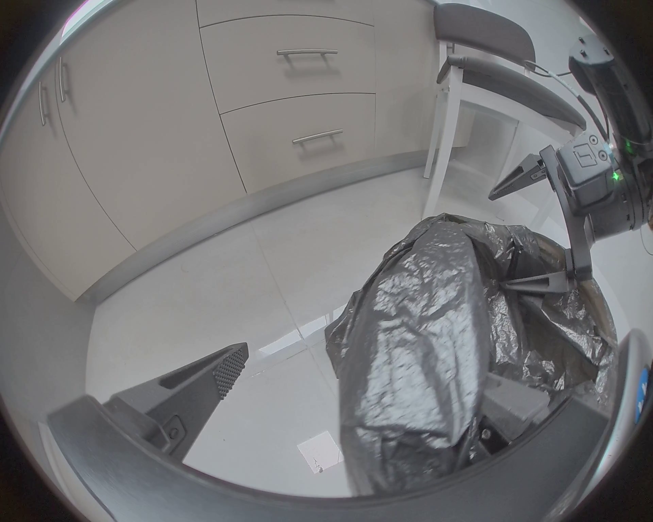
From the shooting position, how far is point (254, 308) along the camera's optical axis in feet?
1.15

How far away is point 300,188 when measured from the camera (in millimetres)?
576

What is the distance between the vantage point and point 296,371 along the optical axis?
266 mm

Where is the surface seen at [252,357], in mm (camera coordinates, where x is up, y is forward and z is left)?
(-176, 284, 137)

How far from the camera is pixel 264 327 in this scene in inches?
12.65

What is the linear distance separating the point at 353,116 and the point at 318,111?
4.69 inches

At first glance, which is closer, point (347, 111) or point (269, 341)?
point (269, 341)

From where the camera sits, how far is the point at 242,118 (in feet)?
1.03

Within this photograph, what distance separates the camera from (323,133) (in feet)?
1.37

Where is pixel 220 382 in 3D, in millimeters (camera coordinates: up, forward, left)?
(-56, 63, 49)

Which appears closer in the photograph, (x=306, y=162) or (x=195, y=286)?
(x=195, y=286)

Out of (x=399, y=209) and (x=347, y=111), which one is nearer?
(x=347, y=111)

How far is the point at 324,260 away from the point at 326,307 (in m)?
0.12

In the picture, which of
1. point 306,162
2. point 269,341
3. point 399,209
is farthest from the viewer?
point 399,209

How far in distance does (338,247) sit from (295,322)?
213 millimetres

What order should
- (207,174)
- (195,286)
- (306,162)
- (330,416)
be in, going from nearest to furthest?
(330,416), (207,174), (195,286), (306,162)

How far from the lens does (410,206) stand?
55.1cm

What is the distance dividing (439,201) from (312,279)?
556 millimetres

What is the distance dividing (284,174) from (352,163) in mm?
269

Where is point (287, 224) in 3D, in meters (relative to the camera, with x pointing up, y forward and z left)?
(0.113, 0.525, 0.120)

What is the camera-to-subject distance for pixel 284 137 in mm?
395

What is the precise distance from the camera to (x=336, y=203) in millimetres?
585

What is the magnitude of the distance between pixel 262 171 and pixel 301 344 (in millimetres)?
435
